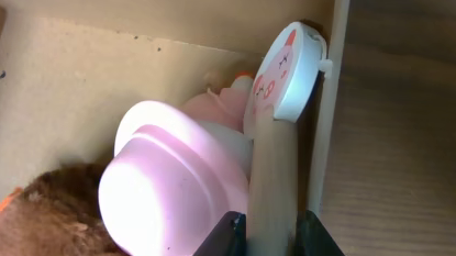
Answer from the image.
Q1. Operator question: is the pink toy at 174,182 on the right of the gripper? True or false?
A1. False.

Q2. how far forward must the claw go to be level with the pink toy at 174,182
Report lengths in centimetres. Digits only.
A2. 2.0

